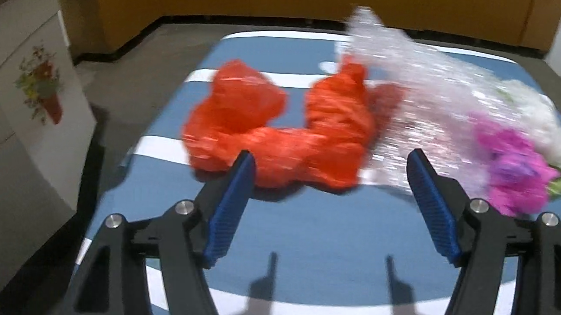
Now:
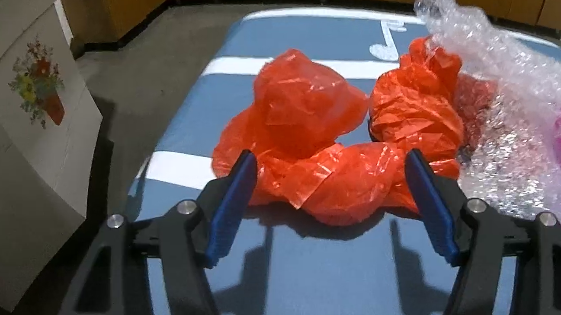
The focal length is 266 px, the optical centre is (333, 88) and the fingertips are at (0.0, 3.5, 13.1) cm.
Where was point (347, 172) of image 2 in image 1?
[268, 144]
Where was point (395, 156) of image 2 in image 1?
[308, 138]
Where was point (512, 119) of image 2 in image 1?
[421, 117]
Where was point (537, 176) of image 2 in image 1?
[445, 166]
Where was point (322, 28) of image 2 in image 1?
[280, 47]
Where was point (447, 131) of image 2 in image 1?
[355, 122]
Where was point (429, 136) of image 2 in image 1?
[337, 125]
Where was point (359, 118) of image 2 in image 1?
[283, 108]
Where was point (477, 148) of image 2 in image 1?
[385, 139]
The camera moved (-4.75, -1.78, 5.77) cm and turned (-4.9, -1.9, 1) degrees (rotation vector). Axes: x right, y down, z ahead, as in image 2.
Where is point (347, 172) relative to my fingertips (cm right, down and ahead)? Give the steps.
In image 1: (268, 144)
Lens distortion: small
With the camera's turn undone = (268, 144) rotated by (4.9, 1.9, -1) degrees = (279, 121)
Shift in x = 279 - 347 = -68 px
Pixels from centre = 279 - 333 = -54 px
Depth = (focal length * move right - pixels from centre * move ahead) / shift = (266 * (-4.75) - (-54) * 5.77) / (-68) = (-1263.5 - (-311.58)) / (-68) = -951.92 / (-68) = 14.0 cm
Right of the camera = (x - centre x) * depth / focal length = (347 - 333) * 14.0 / 266 = 0.7 cm
Down from the camera = (y - centre y) * depth / focal length = (172 - 88) * 14.0 / 266 = 4.4 cm
Offset = (right, down, depth) - fingertips = (0.7, 4.4, 14.0) - (0.0, 3.5, 13.1) = (0.7, 0.9, 0.9) cm
Between the fingers? maybe
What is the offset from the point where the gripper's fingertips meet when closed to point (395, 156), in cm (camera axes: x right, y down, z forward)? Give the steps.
In image 1: (308, 138)
Lens distortion: small
With the camera's turn undone = (308, 138) rotated by (4.9, 1.9, -1) degrees = (318, 115)
Shift in x = 318 - 395 = -77 px
Pixels from centre = 318 - 333 = -15 px
Depth = (focal length * move right - pixels from centre * move ahead) / shift = (266 * (-4.75) - (-15) * 5.77) / (-77) = (-1263.5 - (-86.55)) / (-77) = -1176.95 / (-77) = 15.3 cm
Right of the camera ~ 3.7 cm
Down from the camera ~ 4.0 cm
Offset = (right, down, depth) - fingertips = (3.7, 4.0, 15.3) - (0.0, 3.5, 13.1) = (3.7, 0.5, 2.2) cm
Between the fingers? no
